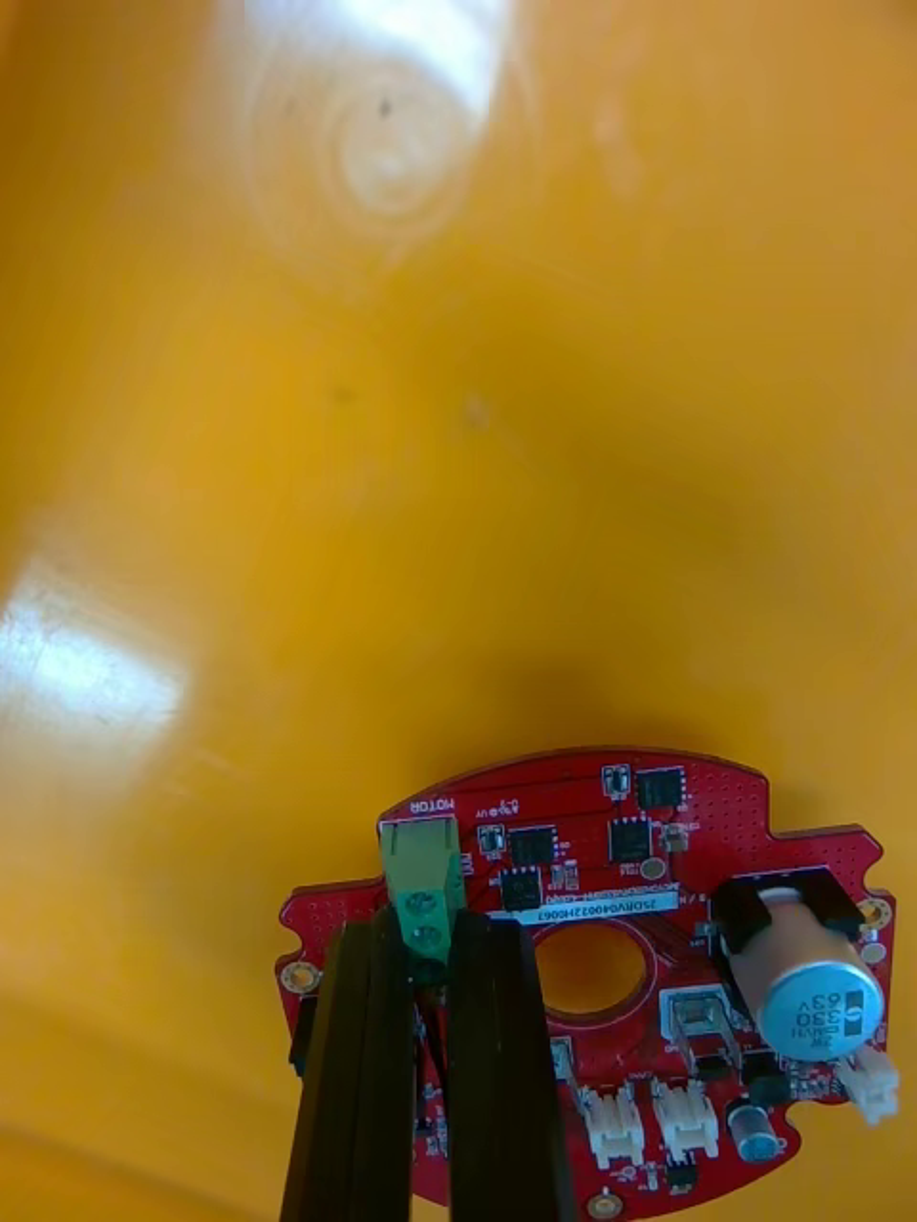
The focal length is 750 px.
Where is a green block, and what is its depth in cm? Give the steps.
Pixel: (423, 879)
Edge pixels: (416, 818), (433, 960)
Span in the image = √((433 - 416)² + (960 - 818)²) = 143 px
Physical span ≈ 1.9 cm
Distance = focal length · physical span / span in the image = 750 · 1.9 / 143 = 10.0 cm
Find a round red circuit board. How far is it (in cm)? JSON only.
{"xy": [633, 888], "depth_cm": 11.2}
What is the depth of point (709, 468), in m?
0.105
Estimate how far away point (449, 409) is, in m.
0.103
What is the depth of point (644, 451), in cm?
10.5
